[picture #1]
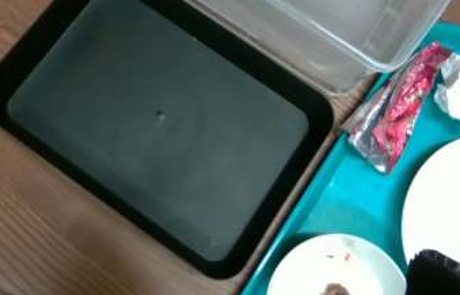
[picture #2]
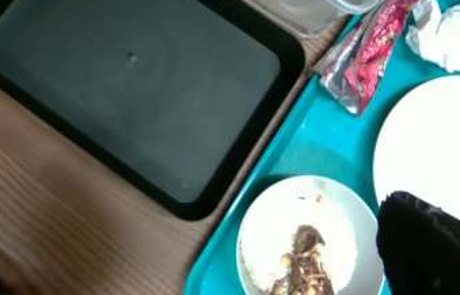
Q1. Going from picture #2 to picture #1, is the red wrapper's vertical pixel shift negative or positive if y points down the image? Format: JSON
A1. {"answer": "positive"}

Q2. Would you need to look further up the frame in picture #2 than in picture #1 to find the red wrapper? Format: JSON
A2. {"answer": "yes"}

